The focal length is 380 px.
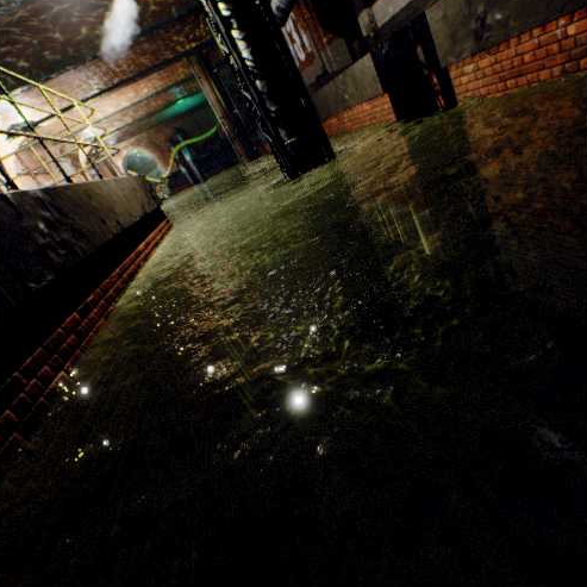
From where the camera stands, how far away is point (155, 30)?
1365cm

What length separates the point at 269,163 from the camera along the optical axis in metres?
28.3

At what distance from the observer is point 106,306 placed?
3695mm

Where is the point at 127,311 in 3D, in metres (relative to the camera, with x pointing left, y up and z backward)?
(1.67, -0.18, -4.08)

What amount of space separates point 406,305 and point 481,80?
4839mm

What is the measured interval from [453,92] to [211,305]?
5.70 meters

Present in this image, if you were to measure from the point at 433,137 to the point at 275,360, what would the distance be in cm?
549

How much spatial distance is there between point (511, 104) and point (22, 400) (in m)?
5.15

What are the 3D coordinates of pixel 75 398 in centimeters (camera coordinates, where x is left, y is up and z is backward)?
(140, -67, -262)

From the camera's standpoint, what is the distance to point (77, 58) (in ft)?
43.5

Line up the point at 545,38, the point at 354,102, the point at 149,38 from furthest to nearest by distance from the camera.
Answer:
1. the point at 149,38
2. the point at 354,102
3. the point at 545,38

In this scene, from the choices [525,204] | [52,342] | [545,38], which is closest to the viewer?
[52,342]

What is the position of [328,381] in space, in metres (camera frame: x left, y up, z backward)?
(-0.71, -1.73, -7.53)

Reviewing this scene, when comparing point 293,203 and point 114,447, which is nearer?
point 114,447

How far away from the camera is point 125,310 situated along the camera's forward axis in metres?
4.04

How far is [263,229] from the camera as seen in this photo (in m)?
25.2

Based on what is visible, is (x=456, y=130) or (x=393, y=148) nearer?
(x=456, y=130)

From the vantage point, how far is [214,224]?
36445 millimetres

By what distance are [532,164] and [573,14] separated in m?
1.58

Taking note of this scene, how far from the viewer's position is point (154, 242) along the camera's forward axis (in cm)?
643

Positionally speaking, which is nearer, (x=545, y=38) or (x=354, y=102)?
(x=545, y=38)

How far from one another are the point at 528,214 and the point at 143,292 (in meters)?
4.99

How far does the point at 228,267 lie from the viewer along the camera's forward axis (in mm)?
20999
